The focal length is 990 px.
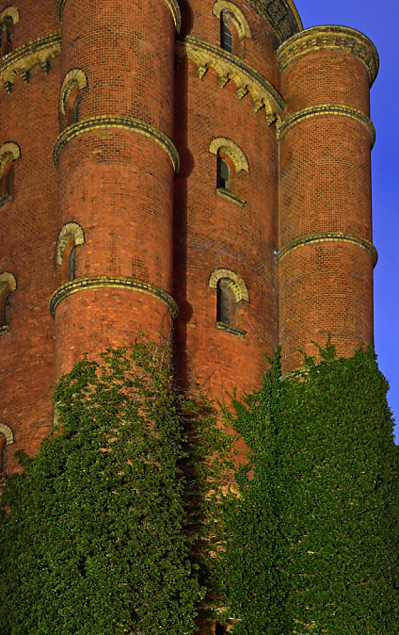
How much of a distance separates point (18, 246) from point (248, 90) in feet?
25.4

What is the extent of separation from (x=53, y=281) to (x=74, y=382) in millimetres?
5137

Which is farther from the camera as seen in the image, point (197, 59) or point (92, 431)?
point (197, 59)

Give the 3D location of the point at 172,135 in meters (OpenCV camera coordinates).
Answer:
(-0.66, -4.45, 24.37)

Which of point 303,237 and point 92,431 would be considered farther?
point 303,237

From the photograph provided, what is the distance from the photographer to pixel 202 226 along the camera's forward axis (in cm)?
2532

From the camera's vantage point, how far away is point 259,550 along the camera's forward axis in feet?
73.9

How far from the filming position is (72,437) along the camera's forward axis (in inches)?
774

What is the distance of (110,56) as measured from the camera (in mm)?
23004

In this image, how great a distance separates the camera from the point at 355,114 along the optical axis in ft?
91.9

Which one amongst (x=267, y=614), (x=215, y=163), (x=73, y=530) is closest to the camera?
(x=73, y=530)

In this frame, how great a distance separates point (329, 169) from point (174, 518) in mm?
11861

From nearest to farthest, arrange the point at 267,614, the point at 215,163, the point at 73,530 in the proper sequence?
the point at 73,530, the point at 267,614, the point at 215,163

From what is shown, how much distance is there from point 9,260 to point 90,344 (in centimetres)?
630

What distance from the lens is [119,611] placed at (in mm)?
18079

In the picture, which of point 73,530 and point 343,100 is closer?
point 73,530

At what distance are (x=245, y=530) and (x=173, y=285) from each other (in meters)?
6.11

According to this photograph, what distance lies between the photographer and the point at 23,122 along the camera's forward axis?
88.4ft

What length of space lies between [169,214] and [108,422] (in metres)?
5.75

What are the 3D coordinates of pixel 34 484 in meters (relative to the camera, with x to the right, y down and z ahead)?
(-3.33, 3.37, 19.97)

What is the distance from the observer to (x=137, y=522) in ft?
62.6

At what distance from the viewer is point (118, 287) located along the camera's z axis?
69.2 feet

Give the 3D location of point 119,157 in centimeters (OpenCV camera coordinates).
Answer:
(-177, -356, 2222)
